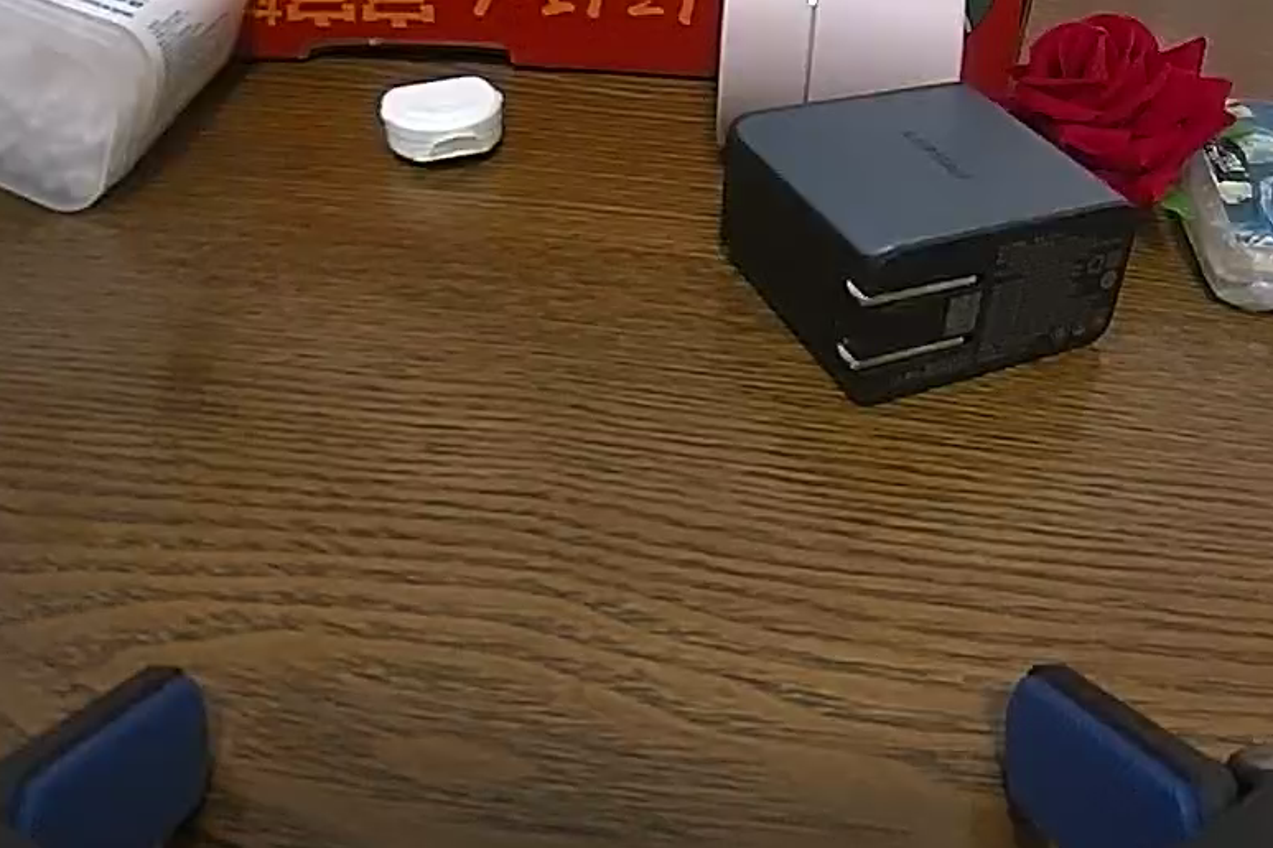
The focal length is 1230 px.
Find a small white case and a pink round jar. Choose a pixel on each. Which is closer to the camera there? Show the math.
Small white case: pixel (443, 117), depth ≈ 26.5 cm
Pink round jar: pixel (835, 15), depth ≈ 23.7 cm
Depths: 23.7 < 26.5
Closer: pink round jar
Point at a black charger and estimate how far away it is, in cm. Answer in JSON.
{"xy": [918, 237], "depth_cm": 19.0}
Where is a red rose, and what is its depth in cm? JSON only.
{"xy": [1123, 97], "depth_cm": 24.4}
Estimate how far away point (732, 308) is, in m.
0.228
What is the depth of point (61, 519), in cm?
18.1
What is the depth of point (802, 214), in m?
0.201
